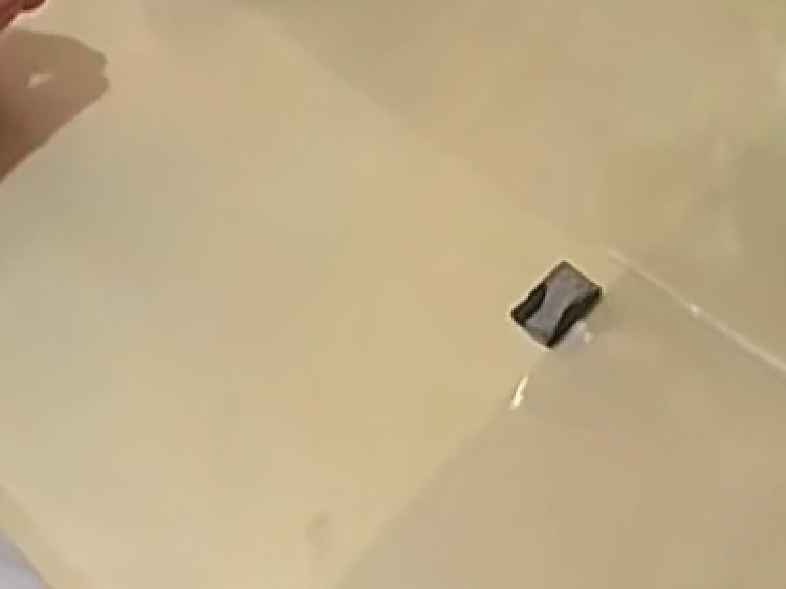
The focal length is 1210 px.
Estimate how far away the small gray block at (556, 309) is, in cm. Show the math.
Opposite edges: (527, 335), (586, 276)
Physical span ≈ 2.2 cm
Apparent span = √((586 - 527)² + (335 - 276)²) = 83 px
Depth = focal length × physical span / apparent span = 1210 × 2.2 / 83 = 32.1 cm
